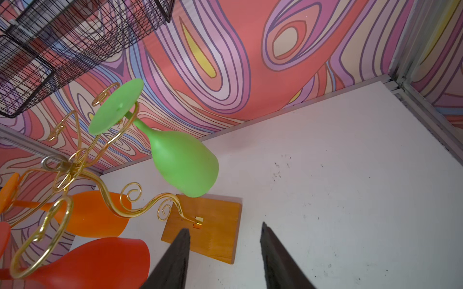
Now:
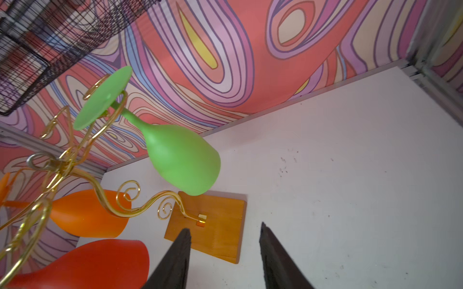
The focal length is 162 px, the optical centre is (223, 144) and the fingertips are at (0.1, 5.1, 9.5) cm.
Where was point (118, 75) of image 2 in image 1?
[130, 86]
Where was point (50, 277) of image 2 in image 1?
[59, 273]
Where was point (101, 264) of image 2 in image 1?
[106, 260]
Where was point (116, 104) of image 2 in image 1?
[129, 113]
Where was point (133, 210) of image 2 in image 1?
[135, 211]
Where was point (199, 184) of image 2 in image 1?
[199, 186]
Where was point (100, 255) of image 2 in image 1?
[104, 251]
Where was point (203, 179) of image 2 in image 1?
[203, 182]
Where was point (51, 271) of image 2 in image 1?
[59, 266]
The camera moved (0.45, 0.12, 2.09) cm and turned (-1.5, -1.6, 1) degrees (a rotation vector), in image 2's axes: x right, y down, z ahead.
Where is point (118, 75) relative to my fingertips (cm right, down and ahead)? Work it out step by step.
Same point in image 1: (130, 86)
Lens distortion: small
With the camera's turn undone = (130, 86) rotated by (1.5, 1.6, -1) degrees = (134, 84)
Parallax in x = 134 - 118 = 16 px
Pixels from centre = 134 - 223 = -89 px
Depth = (focal length · move right - pixels from centre · move ahead) / parallax = (162 · 0.45 - (-89) · 2.09) / 16 = (72.9 - (-186.01)) / 16 = 258.91 / 16 = 16.2 cm
Right of the camera ≈ -10.5 cm
Down from the camera ≈ -6.4 cm
Offset = (right, down, depth) - fingertips = (-10.5, -6.4, 16.2) - (0.1, 5.1, 9.5) = (-10.6, -11.5, 6.7) cm
Between the fingers? no
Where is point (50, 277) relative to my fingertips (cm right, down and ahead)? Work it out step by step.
Same point in image 1: (59, 273)
Lens distortion: small
With the camera's turn undone = (59, 273) rotated by (1.5, 1.6, -1) degrees = (73, 266)
Parallax in x = 73 - 50 = 23 px
Pixels from centre = 73 - 223 = -150 px
Depth = (focal length · move right - pixels from centre · move ahead) / parallax = (162 · 0.45 - (-150) · 2.09) / 23 = (72.9 - (-313.5)) / 23 = 386.4 / 23 = 16.8 cm
Right of the camera ≈ -18.0 cm
Down from the camera ≈ 13.0 cm
Offset = (right, down, depth) - fingertips = (-18.0, 13.0, 16.8) - (0.1, 5.1, 9.5) = (-18.1, 7.9, 7.3) cm
Between the fingers? no
